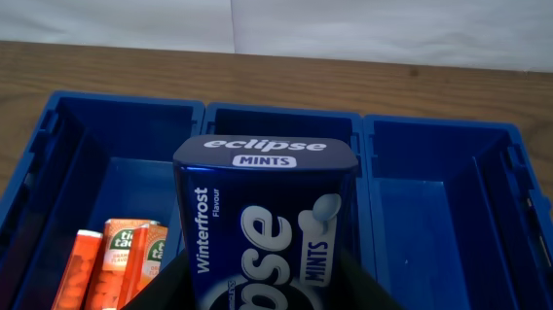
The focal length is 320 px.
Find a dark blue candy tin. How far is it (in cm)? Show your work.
Location: (265, 195)
Edges: (182, 228), (347, 228)
Size in the image = 347 − 182 = 165 px
True size ≈ 3.4 cm
Depth = focal length × true size / size in the image = 320 × 3.4 / 165 = 6.6 cm
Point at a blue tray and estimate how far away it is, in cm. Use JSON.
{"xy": [444, 126], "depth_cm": 20.6}
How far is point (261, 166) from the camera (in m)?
0.06
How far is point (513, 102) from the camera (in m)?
0.32
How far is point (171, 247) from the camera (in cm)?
16.0
